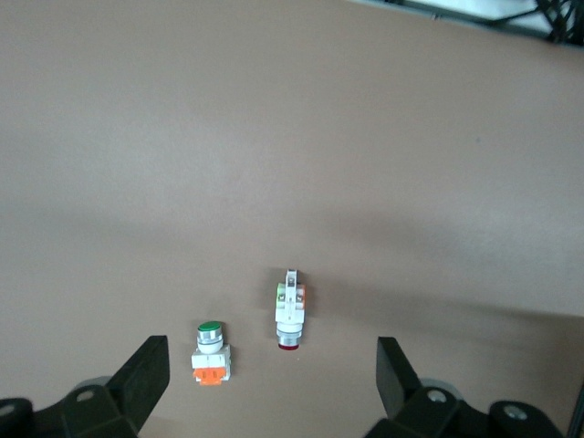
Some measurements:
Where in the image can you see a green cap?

(211, 357)

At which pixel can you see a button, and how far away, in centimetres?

(289, 309), 37.3cm

